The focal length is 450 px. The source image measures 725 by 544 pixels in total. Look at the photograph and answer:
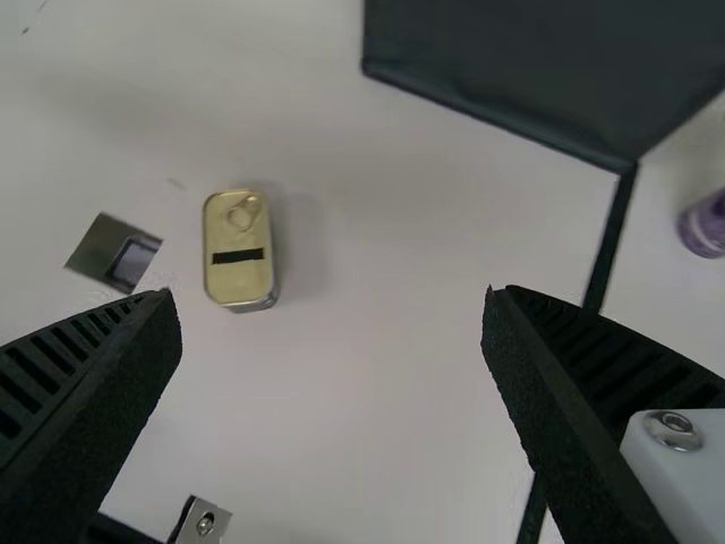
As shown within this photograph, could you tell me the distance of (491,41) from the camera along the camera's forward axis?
373 millimetres

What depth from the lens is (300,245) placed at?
417 millimetres

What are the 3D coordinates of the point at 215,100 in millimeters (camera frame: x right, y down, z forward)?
(-152, -176, 456)

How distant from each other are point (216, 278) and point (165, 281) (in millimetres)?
81

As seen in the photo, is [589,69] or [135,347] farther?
[589,69]

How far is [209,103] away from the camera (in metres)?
0.454

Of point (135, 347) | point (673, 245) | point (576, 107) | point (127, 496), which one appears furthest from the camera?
point (673, 245)

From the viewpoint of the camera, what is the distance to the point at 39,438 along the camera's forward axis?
0.215 ft

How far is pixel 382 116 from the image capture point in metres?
0.456

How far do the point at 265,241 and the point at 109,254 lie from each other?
16.3 centimetres

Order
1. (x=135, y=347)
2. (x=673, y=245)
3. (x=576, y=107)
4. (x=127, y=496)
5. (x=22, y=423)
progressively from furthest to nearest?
(x=673, y=245)
(x=576, y=107)
(x=127, y=496)
(x=135, y=347)
(x=22, y=423)

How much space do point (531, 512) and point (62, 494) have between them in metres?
0.385

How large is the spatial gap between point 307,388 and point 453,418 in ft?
0.420

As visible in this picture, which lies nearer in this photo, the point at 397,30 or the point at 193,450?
the point at 193,450

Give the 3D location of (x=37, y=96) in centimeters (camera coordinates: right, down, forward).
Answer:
(-33.3, -17.9, 45.0)

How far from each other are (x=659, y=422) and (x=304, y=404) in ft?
1.123

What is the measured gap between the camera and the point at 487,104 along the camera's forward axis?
0.442 meters

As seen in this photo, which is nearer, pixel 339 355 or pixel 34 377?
pixel 34 377

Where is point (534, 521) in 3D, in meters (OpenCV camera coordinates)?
(0.140, 0.205, 0.361)

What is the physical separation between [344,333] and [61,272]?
26.5cm

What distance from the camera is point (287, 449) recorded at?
14.53 inches

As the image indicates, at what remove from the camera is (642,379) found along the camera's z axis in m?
0.076

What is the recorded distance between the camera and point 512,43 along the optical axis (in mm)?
366
